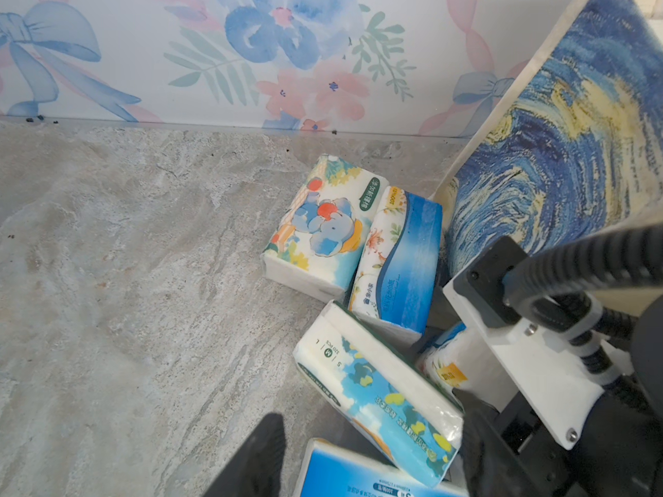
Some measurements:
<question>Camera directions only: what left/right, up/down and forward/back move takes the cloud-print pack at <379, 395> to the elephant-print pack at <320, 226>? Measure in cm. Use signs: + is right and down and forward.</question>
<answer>[-5.9, -12.2, 9.0]</answer>
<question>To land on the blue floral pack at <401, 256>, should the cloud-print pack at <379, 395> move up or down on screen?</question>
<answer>up</answer>
